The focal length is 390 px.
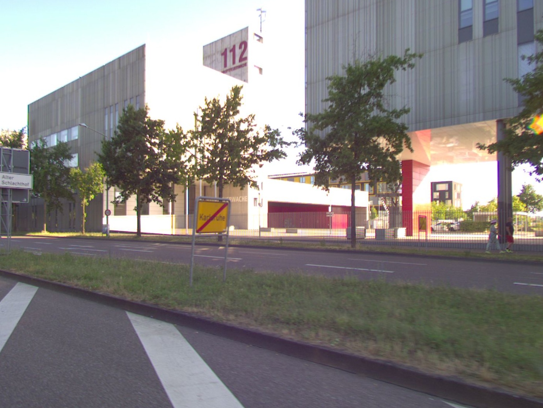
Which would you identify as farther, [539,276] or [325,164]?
[325,164]

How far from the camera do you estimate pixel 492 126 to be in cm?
2449

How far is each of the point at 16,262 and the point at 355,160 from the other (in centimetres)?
1600

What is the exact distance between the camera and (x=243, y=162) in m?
27.5

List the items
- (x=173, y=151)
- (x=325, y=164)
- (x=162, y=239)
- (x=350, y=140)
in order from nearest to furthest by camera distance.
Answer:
(x=350, y=140) → (x=325, y=164) → (x=173, y=151) → (x=162, y=239)

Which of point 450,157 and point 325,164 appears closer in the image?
point 325,164

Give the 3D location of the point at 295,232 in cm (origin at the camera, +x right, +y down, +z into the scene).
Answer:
(190, 219, 3099)

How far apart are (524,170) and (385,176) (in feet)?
19.5

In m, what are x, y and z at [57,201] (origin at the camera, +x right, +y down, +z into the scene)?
(-27.05, -0.31, 47.55)

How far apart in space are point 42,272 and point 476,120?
23.5 metres

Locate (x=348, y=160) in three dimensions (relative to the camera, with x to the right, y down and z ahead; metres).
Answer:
(3.84, -2.10, 19.81)

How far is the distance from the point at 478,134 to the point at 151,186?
2493 centimetres

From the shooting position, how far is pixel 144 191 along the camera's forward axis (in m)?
34.1

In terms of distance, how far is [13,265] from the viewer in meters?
10.6

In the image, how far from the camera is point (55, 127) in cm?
5918

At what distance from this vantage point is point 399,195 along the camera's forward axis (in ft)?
126

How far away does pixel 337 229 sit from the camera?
94.0 ft

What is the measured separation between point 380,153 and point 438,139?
1081cm

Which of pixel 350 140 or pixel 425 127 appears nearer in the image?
pixel 350 140

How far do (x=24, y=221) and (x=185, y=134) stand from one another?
2145 inches

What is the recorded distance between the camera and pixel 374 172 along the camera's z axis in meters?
19.6

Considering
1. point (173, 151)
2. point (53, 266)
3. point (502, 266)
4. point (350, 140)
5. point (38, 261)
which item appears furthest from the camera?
point (173, 151)

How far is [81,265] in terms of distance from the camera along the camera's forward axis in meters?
11.0
